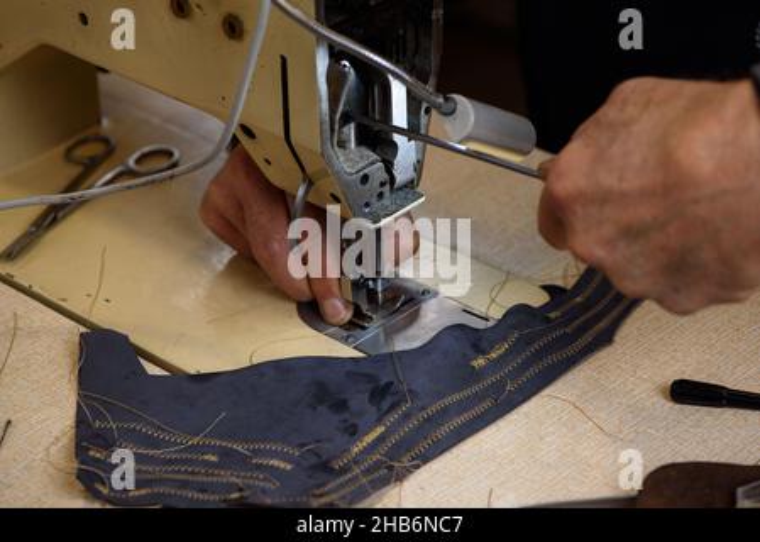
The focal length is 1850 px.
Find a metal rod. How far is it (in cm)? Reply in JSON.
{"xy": [449, 146], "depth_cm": 94.9}
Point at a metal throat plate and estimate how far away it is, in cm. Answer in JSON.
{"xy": [400, 322], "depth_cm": 104.3}
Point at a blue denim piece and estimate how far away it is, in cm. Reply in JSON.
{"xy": [320, 409], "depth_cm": 96.5}
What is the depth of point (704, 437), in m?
0.956
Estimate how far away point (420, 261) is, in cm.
109.9
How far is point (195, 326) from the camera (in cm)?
104.1
